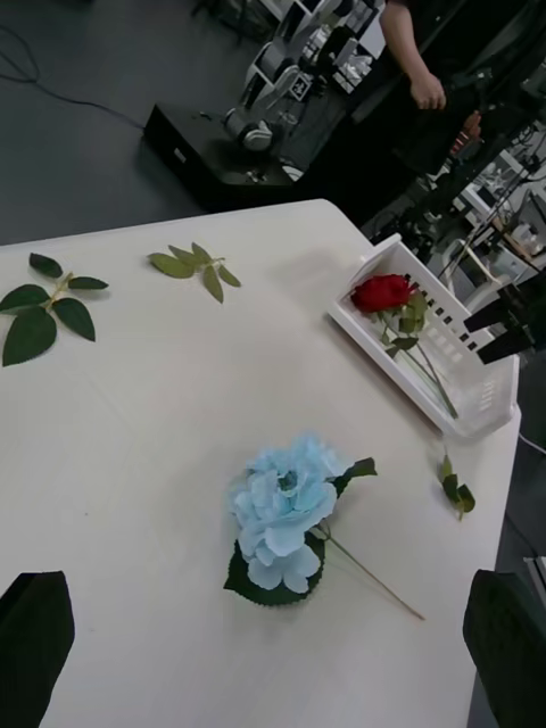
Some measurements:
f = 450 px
Is the red flower seen at (382, 292) nearer the camera than the spot at pixel (29, 239), or is it the reverse?

red flower seen at (382, 292)

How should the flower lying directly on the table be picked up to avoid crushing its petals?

Gently, by the stem

Compute the depth of the spot at pixel (189, 109) in camera coordinates. Use centimetres.

234.4

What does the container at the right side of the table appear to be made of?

It appears to be made of plastic.

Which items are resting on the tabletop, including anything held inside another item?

Blue flower, leaf sprigs, white basket, red flower

